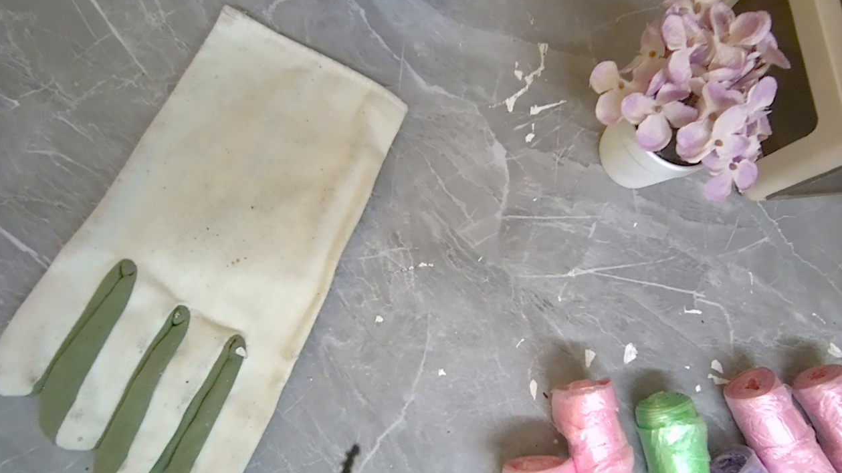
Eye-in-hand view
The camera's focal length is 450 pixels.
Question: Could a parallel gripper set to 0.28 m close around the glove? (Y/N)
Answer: Y

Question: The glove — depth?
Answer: It's roughly 0.244 m from the lens.

